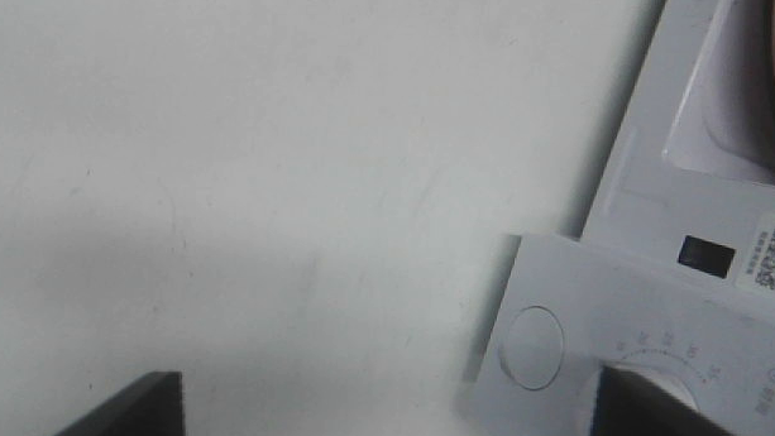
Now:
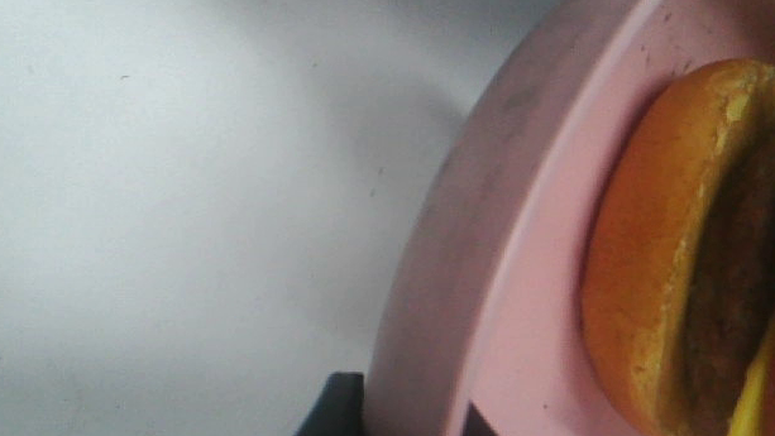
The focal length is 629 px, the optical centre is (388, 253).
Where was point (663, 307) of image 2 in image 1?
out of view
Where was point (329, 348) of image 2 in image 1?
[399, 119]
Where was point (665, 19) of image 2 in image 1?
out of view
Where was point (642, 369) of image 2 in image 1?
out of view
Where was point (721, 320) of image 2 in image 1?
out of view
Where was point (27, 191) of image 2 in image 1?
[44, 11]
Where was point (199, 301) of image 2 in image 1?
[245, 91]
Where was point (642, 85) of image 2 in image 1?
out of view
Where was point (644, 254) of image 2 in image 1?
out of view
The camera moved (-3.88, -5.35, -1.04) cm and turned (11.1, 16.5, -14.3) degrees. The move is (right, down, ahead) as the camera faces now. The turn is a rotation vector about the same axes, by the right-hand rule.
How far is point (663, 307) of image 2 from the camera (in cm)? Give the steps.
In image 1: out of view, so can't triangulate
Depth: about 13.4 cm
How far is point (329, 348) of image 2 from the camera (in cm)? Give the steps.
In image 1: (399, 119)
Lens distortion: small
With the camera's turn undone = (399, 119) rotated by (-11.1, -16.5, 14.3) degrees = (235, 224)
Disparity in y = 224 - 348 = -124 px
Pixels from centre = 224 - 253 = -29 px
Depth = (focal length * move down - pixels from centre * move ahead) / disparity = (629 * (-5.35) - (-29) * (-1.04)) / (-124) = (-3365.15 - 30.16) / (-124) = -3395.31 / (-124) = 27.4 cm
